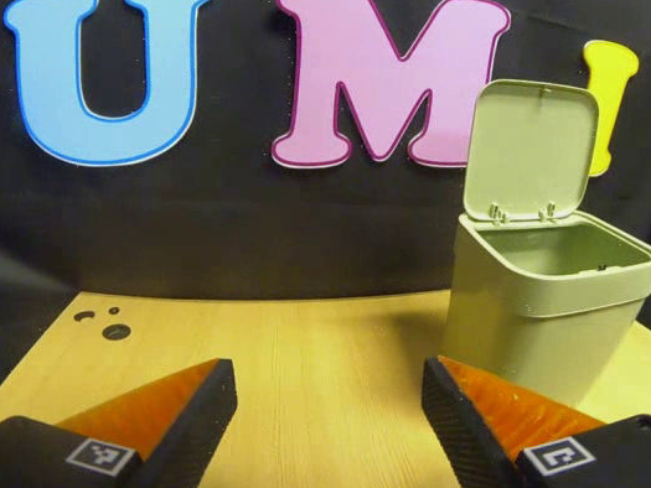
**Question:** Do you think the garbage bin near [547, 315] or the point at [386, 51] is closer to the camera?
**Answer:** garbage bin near [547, 315]

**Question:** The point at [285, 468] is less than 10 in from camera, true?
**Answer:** no

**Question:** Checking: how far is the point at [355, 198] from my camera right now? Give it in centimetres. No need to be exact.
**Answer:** 61

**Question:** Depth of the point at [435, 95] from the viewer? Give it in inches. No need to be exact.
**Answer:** 21

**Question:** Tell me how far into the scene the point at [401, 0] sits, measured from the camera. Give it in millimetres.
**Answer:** 437

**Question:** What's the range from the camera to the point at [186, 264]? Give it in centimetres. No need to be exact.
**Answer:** 65

